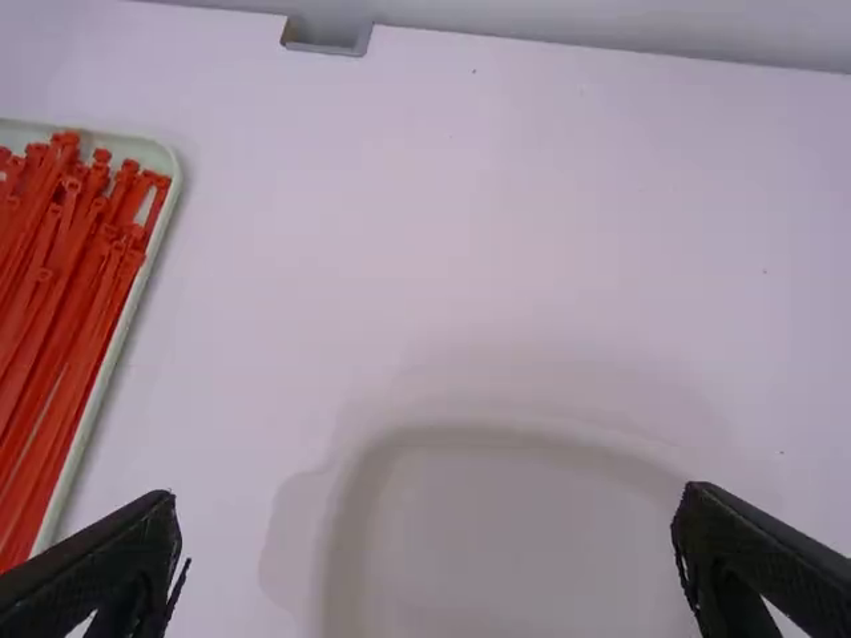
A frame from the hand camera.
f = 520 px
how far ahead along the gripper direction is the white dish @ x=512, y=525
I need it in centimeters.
approx. 12.7 centimeters
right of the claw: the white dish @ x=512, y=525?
yes
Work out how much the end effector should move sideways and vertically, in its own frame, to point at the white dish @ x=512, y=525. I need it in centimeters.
4.3 centimeters to the right, then 13.9 centimeters down
